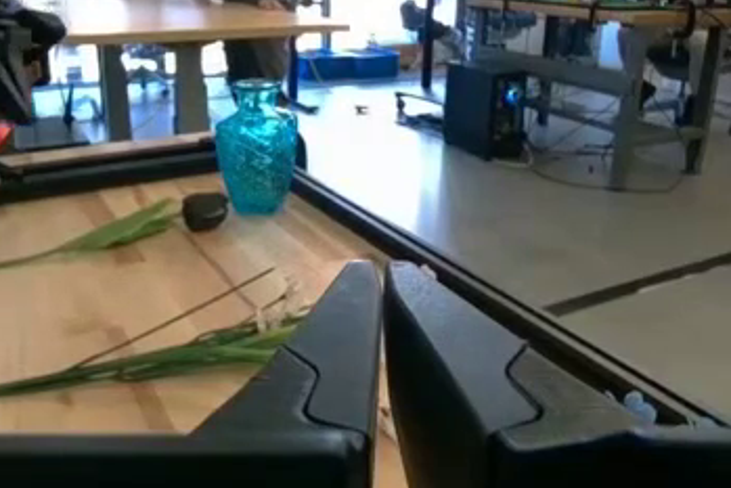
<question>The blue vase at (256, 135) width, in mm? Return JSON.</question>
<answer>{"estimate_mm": 74}</answer>
